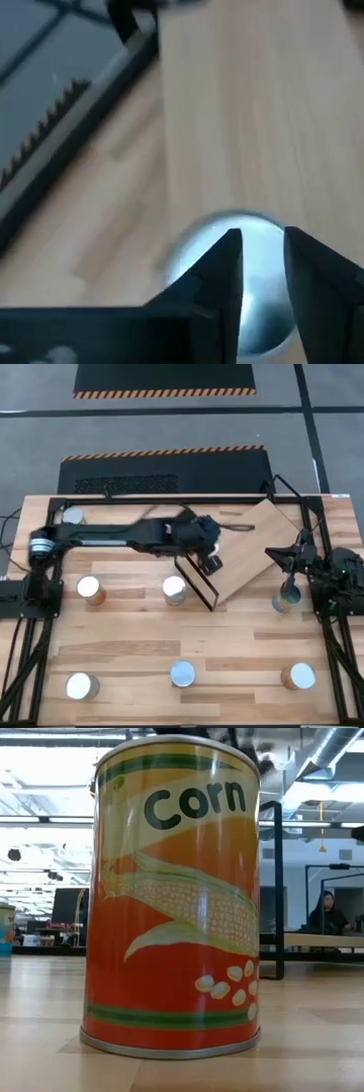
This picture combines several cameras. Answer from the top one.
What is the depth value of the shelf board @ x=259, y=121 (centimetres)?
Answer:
29.3 centimetres
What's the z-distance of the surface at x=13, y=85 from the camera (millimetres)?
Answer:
1705 millimetres
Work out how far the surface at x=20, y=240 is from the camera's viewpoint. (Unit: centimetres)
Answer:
35.7 centimetres
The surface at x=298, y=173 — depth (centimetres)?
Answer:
26.2 centimetres
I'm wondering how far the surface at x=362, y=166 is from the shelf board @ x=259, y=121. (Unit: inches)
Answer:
3.8 inches
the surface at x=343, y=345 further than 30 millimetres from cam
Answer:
Yep
